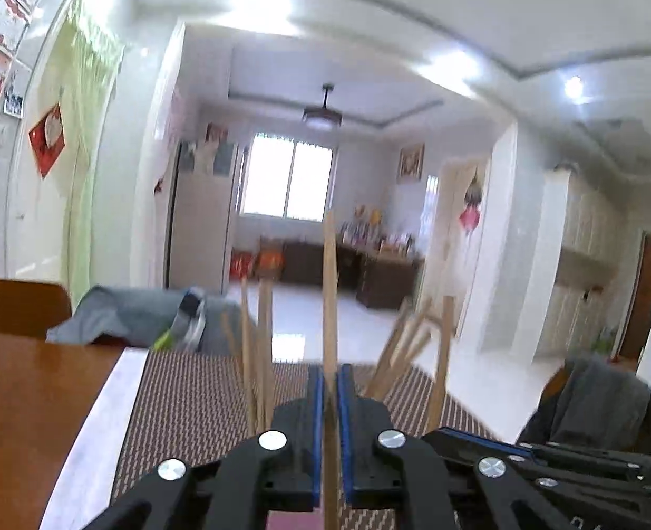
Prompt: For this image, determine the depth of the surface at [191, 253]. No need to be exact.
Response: 328 cm

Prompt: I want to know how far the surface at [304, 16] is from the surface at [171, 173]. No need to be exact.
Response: 195 cm

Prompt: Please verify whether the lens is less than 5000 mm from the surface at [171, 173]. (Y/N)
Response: Y

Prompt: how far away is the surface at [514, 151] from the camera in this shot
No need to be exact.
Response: 229 cm

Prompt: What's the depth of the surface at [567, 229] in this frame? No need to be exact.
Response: 225 cm

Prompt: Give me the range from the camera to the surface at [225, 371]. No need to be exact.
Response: 50 cm

